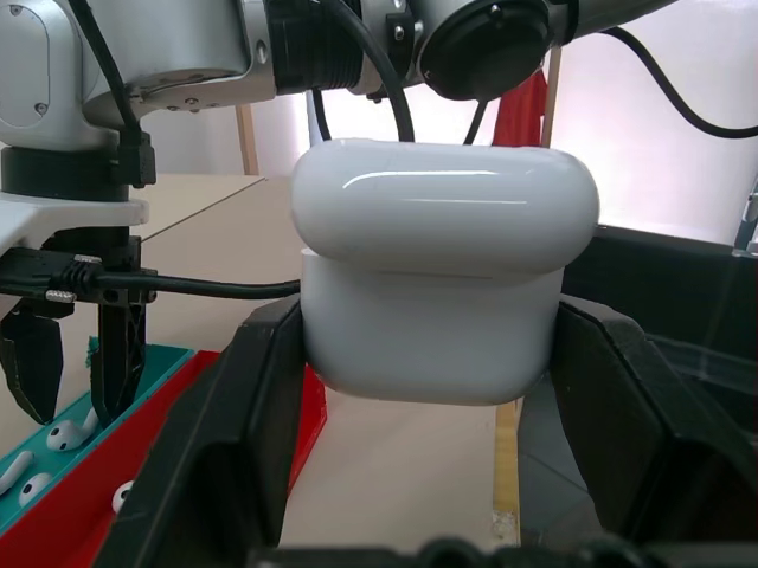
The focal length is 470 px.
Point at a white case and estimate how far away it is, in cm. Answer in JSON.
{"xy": [442, 266], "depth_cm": 7.7}
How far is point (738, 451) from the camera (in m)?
0.057
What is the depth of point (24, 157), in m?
0.190
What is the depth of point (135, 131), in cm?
20.2
